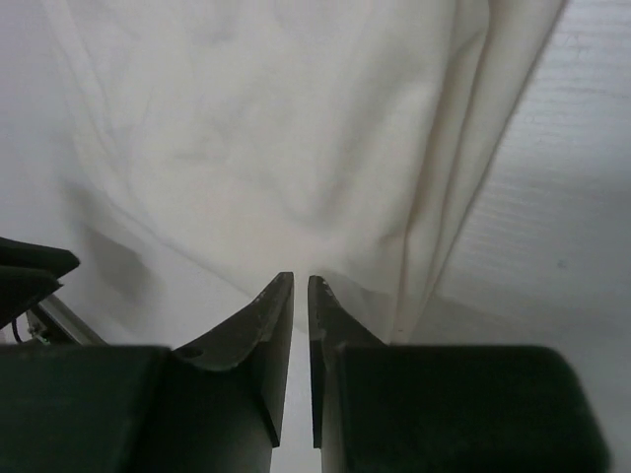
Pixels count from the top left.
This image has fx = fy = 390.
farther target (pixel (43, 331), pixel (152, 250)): pixel (43, 331)
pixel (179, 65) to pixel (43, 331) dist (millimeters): 486
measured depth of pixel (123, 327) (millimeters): 367
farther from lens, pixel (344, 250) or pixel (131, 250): pixel (131, 250)
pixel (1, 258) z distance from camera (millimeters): 259
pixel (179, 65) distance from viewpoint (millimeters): 200
